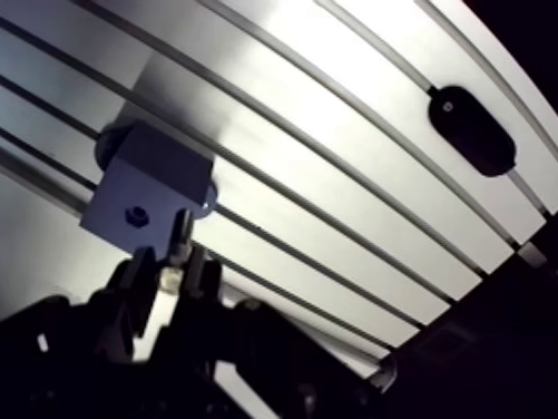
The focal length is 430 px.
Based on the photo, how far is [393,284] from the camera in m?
0.442

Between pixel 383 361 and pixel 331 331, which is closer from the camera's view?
pixel 331 331

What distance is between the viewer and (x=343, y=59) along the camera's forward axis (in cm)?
31.3

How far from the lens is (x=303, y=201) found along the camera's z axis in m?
0.392

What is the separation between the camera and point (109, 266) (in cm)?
40.9

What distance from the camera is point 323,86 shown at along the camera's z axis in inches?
12.97

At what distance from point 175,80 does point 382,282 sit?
0.945ft

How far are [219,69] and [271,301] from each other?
253 millimetres

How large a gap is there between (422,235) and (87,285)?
35.4cm

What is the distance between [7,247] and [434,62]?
45.7cm

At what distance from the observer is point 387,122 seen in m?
0.352

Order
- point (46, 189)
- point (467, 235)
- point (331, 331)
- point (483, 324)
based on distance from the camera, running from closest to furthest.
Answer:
point (46, 189), point (467, 235), point (331, 331), point (483, 324)

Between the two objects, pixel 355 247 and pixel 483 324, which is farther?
pixel 483 324

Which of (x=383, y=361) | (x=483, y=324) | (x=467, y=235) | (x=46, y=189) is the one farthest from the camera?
(x=483, y=324)

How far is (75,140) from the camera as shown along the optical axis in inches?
13.51

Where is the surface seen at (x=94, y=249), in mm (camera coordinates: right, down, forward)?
(-184, 39, 397)

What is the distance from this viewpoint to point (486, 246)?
0.417 metres

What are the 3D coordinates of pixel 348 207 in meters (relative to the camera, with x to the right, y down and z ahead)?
(0.063, -0.002, 0.387)

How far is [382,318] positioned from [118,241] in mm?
307

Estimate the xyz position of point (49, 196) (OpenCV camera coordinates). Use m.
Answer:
(-0.216, -0.013, 0.362)

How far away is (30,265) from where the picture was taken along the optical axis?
1.341 feet

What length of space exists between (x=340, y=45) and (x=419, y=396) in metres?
2.369

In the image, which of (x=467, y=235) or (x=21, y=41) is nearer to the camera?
(x=21, y=41)
